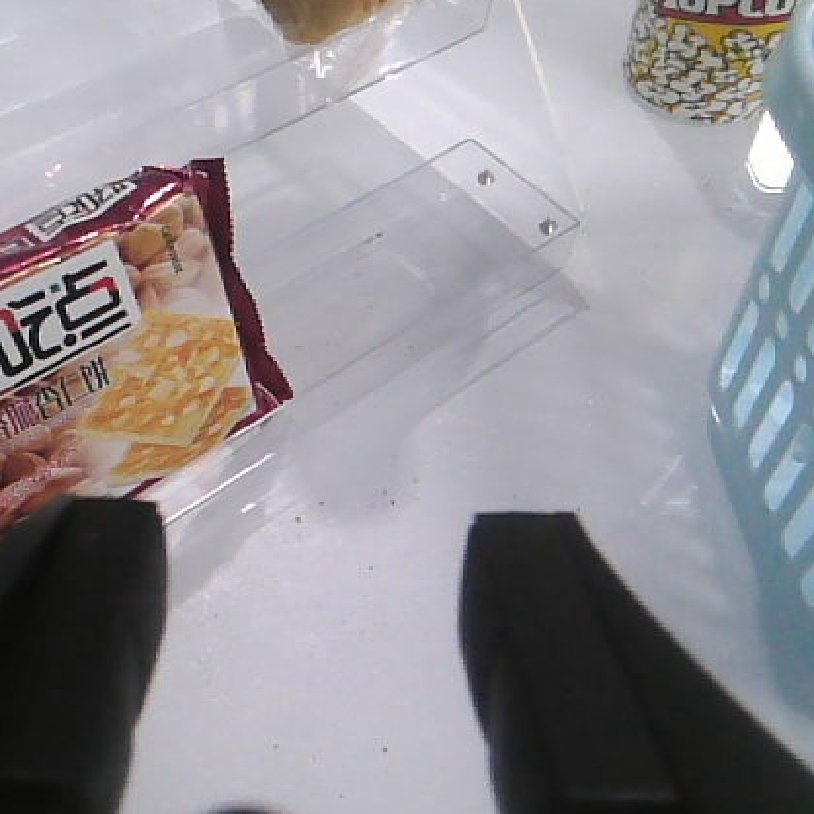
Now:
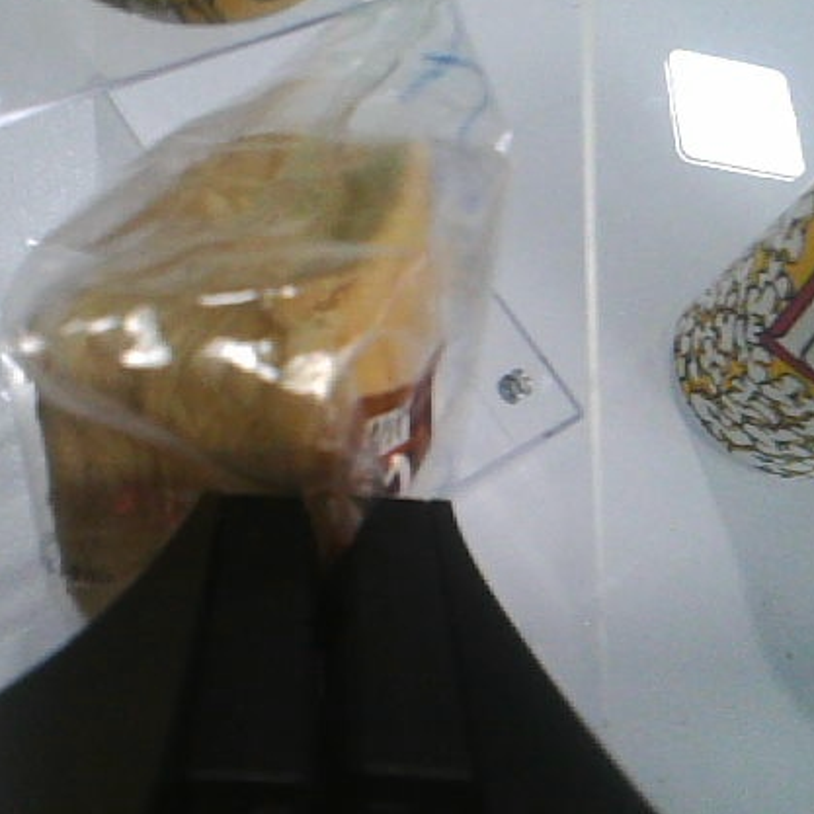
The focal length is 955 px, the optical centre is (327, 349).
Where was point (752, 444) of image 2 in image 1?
[680, 97]
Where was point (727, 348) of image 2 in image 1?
[643, 35]
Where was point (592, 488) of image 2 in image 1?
[575, 145]
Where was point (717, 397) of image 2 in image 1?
[649, 73]
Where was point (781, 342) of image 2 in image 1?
[665, 4]
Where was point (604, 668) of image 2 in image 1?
[594, 228]
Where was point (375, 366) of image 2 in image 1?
out of view
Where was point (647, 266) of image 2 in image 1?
[599, 30]
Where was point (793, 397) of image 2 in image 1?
[685, 40]
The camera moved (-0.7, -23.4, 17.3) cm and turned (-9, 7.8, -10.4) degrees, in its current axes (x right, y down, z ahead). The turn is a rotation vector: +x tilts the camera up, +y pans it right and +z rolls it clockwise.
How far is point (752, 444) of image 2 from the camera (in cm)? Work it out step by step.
Same point in image 1: (680, 97)
Lens distortion: small
With the camera's turn undone = (680, 97) rotated by (9, -7.8, 10.4) degrees = (605, 2)
Disparity in y = 2 − 444 = -442 px
Pixels from centre = 2 − 349 = -347 px
Depth = (focal length × move down − pixels from centre × move ahead) ÷ disparity = (955 × (-23.4) − (-347) × 17.3) ÷ (-442) = (-22347 − (-6003.1)) ÷ (-442) = -16343.9 ÷ (-442) = 37.0 cm
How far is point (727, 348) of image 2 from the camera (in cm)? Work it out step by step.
Same point in image 1: (643, 35)
Lens distortion: small
With the camera's turn undone = (643, 35) rotated by (9, -7.8, 10.4) degrees = (585, -71)
Disparity in y = -71 − 348 = -419 px
Pixels from centre = -71 − 349 = -420 px
Depth = (focal length × move down − pixels from centre × move ahead) ÷ disparity = (955 × (-23.4) − (-420) × 17.3) ÷ (-419) = (-22347 − (-7266)) ÷ (-419) = -15081 ÷ (-419) = 36.0 cm
